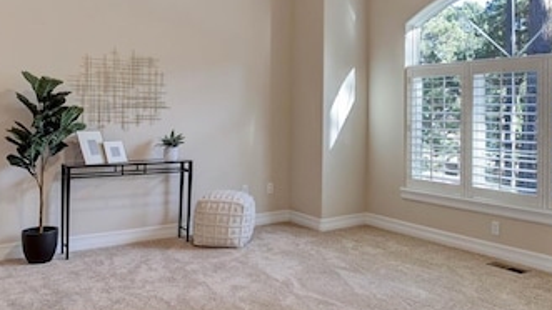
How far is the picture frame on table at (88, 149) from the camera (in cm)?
484.4
